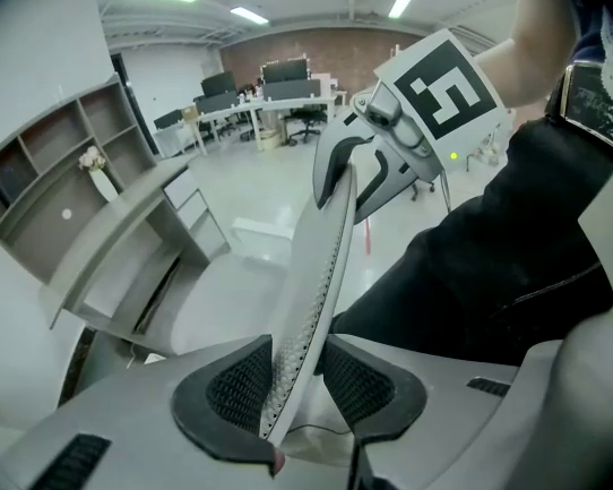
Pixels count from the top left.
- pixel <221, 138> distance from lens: 3.556 m
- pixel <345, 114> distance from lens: 0.143 m
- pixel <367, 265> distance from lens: 1.109 m
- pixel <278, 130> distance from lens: 2.645 m
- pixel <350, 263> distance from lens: 1.128 m
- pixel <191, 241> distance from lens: 0.868 m
